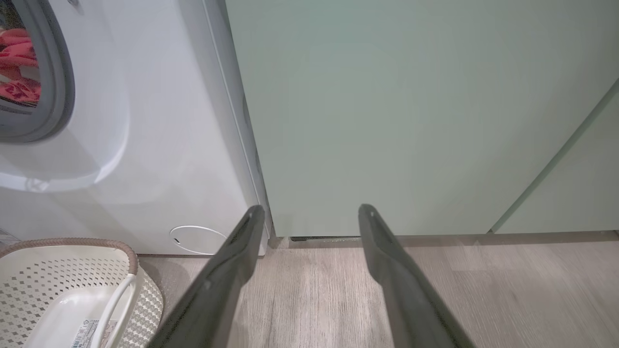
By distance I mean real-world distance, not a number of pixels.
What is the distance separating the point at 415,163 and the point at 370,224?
0.282 metres

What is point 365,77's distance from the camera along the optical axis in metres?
0.249

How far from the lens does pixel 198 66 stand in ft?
0.752

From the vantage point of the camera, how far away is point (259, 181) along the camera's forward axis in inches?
14.65

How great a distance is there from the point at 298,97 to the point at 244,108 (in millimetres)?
70

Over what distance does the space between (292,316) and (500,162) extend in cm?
44.2

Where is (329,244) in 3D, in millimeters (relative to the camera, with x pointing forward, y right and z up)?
(574, 46, -122)

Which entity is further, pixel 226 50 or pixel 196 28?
pixel 226 50

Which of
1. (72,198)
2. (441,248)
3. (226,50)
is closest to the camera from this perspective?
(226,50)

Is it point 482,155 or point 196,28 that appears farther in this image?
point 482,155

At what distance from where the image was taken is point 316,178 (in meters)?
0.358

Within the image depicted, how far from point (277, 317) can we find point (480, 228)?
0.438 meters

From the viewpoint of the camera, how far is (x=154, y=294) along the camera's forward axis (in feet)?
1.425

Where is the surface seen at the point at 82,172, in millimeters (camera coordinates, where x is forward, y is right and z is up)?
(352, -354, 34)

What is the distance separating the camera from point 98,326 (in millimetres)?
291

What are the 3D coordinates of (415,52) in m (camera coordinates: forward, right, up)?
(0.231, 0.104, 0.142)

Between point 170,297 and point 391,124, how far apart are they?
536 millimetres

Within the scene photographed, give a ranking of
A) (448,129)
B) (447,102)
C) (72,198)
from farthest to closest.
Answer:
1. (72,198)
2. (448,129)
3. (447,102)

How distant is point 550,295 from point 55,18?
2.922 ft

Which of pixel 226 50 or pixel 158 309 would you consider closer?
pixel 226 50

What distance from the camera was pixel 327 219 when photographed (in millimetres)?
435

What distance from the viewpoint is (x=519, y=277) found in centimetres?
50.4

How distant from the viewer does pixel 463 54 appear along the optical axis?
23.2 centimetres
